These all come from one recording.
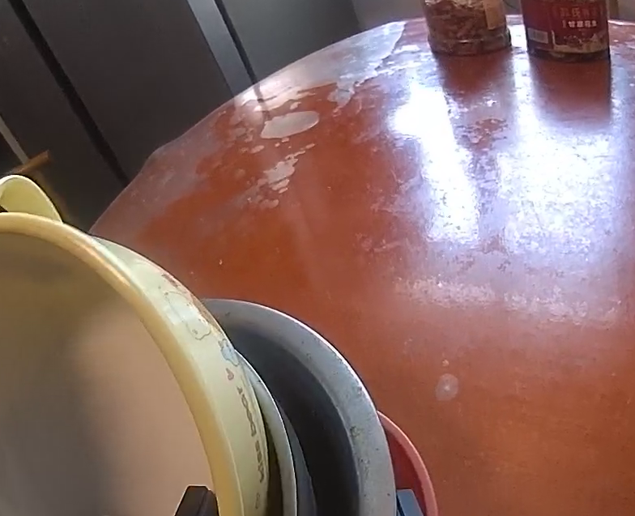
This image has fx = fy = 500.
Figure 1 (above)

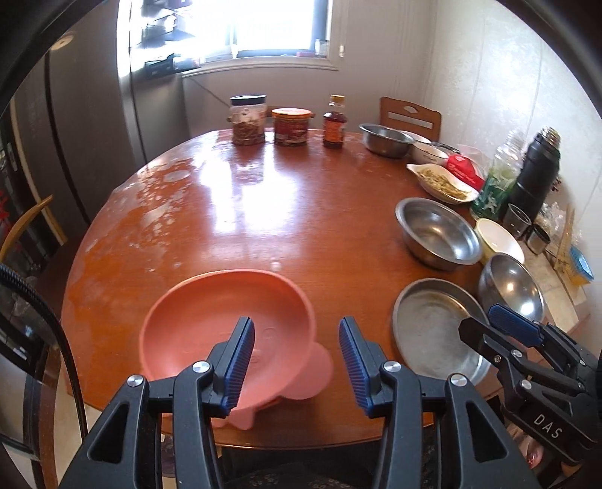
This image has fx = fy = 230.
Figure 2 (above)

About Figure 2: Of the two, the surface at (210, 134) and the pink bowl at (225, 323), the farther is the surface at (210, 134).
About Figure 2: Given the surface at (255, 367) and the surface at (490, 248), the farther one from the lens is the surface at (490, 248).
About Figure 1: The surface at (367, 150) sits forty centimetres from the camera.
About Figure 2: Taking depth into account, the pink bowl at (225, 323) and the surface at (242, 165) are thirty-eight centimetres apart.
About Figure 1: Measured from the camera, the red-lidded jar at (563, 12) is forty-three centimetres away.
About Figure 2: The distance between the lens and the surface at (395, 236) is thirty-three centimetres.
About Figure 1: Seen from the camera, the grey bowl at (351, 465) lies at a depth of eleven centimetres.
